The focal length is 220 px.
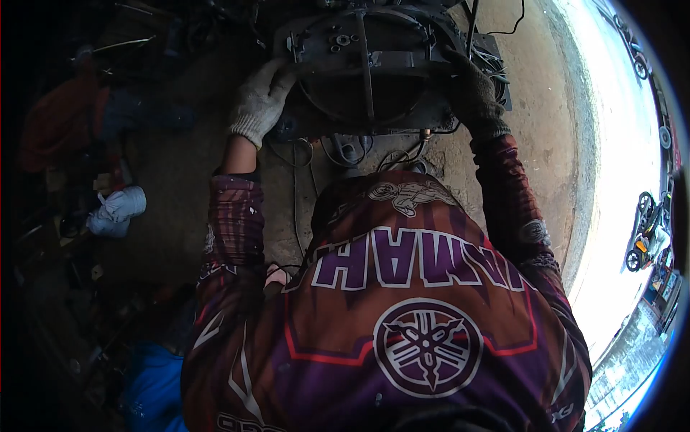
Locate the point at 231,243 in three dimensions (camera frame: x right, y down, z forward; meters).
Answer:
(-0.166, 0.029, 0.279)

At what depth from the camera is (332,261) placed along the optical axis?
23.1cm

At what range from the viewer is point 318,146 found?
1.169 metres

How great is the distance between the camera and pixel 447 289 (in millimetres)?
184

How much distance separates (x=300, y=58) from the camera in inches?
12.90

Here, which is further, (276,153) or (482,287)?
(276,153)

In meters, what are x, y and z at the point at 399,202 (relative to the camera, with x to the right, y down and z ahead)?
(0.059, -0.023, 0.258)

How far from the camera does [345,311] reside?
17.2 centimetres

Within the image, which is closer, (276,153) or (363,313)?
(363,313)

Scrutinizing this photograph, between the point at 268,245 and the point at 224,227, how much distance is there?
1.259 meters

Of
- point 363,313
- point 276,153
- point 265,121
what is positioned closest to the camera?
point 363,313

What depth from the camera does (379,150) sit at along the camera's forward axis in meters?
1.193

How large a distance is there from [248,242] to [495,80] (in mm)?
881

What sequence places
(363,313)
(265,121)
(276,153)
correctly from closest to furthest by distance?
(363,313) < (265,121) < (276,153)

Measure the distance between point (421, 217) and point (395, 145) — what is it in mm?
1031

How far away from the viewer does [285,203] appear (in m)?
1.322

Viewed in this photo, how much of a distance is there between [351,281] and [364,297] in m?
0.027

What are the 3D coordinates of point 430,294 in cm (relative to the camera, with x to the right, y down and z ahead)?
(7.3, 6.4, 18.4)

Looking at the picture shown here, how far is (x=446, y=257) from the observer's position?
225 mm

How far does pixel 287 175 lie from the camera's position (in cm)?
126.6

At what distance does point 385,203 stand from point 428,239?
0.068 metres

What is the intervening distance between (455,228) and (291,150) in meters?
1.160
